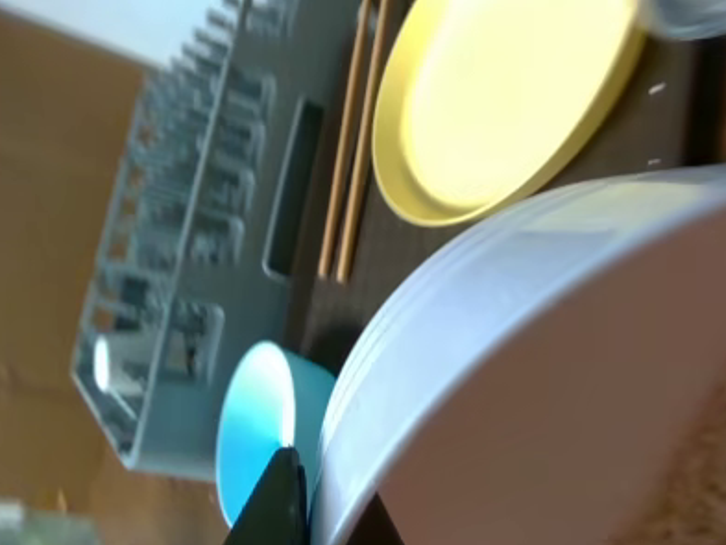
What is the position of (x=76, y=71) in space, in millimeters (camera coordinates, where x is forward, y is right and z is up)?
(1006, -502, 353)

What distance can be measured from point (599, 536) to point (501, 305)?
0.268ft

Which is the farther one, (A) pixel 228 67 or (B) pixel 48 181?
(B) pixel 48 181

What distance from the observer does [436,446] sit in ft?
0.33

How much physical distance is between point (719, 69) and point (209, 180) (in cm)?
33.6

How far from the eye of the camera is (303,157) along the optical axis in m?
0.49

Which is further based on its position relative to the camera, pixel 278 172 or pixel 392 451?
pixel 278 172

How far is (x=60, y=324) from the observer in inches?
38.86

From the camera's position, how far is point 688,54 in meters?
0.24

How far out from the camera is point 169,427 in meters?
0.43

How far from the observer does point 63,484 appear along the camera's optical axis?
0.99 meters

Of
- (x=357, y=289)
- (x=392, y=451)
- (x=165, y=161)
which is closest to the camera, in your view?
(x=392, y=451)

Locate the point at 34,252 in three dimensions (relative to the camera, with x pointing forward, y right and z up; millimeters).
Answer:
(968, -559, 35)

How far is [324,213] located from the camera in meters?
0.47

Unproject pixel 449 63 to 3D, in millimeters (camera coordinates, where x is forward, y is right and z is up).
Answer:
(367, 51, 126)

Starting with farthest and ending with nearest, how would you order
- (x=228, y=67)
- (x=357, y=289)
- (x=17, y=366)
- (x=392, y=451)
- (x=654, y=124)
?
(x=17, y=366), (x=228, y=67), (x=357, y=289), (x=654, y=124), (x=392, y=451)

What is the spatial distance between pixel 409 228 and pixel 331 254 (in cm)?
9.1

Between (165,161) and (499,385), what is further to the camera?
(165,161)

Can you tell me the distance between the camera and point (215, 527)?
1.674ft

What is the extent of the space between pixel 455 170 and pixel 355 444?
0.911ft

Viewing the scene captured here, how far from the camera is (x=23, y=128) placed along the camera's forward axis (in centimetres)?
96.2

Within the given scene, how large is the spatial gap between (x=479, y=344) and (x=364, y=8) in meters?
0.46

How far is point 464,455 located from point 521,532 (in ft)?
0.08
